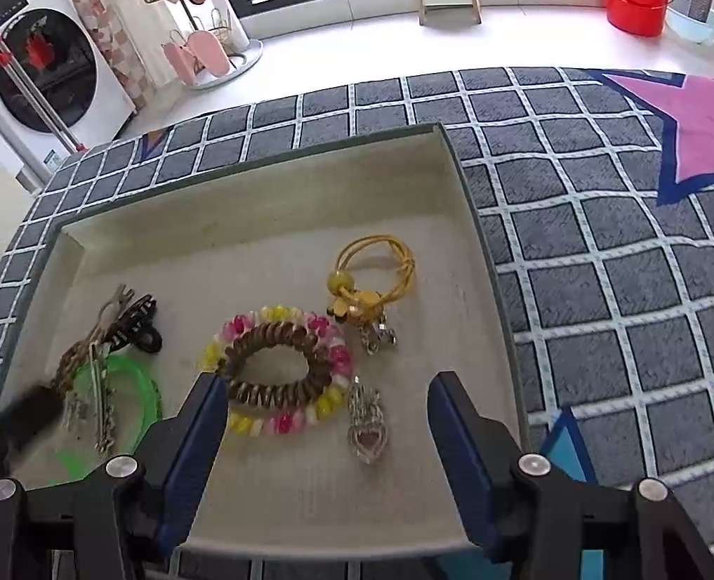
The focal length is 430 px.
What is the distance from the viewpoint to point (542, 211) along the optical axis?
0.224 meters

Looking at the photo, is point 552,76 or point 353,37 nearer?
point 552,76

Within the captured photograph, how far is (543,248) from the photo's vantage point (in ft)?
0.694

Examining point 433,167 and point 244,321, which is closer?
point 244,321

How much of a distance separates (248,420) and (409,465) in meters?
0.074

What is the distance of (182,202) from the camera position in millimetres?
260

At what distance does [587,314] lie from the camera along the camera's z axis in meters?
0.187

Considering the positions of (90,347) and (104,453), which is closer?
(104,453)

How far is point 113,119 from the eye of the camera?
1470 millimetres

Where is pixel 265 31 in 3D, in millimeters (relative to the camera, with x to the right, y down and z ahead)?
(-407, -1187, 1700)

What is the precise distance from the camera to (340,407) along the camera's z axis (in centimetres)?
18.8

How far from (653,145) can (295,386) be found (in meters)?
0.272

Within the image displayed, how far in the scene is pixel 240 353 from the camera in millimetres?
197

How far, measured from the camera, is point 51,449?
20.2 centimetres

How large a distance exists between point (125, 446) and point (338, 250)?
0.160 m

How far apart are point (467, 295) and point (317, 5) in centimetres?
186.8

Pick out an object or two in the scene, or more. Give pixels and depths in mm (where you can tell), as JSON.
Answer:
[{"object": "grey checked mat", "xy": [653, 321], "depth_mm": 175}, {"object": "silver heart pendant", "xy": [369, 427], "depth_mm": 177}, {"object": "mat stand stacked washing machines", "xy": [43, 76], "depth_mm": 1081}, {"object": "green bangle", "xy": [141, 378]}, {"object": "bead bracelet", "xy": [281, 318]}, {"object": "beige tray", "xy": [267, 160], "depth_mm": 247}]

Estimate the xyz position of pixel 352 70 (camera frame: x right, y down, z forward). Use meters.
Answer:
(-0.007, -0.769, 1.380)
